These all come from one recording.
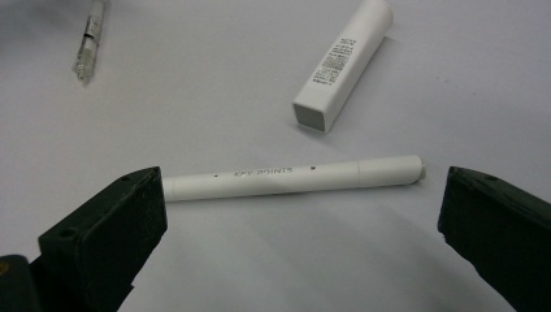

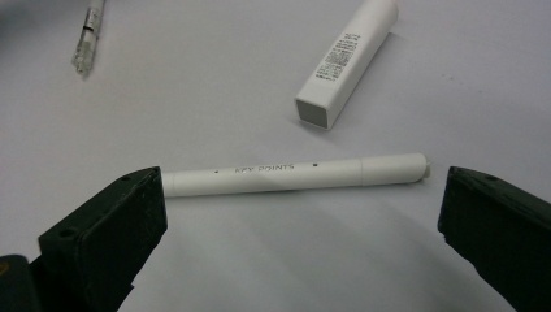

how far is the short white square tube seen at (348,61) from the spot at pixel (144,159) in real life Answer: 12.8 centimeters
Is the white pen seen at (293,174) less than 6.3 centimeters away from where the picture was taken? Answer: no
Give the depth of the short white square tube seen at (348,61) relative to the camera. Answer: 14.6 centimeters
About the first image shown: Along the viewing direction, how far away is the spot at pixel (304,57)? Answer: 19.0 centimeters
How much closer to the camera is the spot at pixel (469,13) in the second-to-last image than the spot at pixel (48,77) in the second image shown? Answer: 6.0 centimeters
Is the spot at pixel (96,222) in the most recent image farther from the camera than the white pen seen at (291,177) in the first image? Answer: no
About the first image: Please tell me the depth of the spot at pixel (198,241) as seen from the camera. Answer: 13.5 centimeters
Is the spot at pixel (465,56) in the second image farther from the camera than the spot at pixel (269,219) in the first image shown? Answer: yes
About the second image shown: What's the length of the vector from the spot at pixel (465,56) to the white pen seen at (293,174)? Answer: 12.3 centimeters
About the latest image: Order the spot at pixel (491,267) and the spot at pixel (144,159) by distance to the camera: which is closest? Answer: the spot at pixel (491,267)
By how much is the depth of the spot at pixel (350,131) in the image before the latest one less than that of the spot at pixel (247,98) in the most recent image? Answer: 2.6 centimeters
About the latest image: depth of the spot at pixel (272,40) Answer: 20.2 centimeters
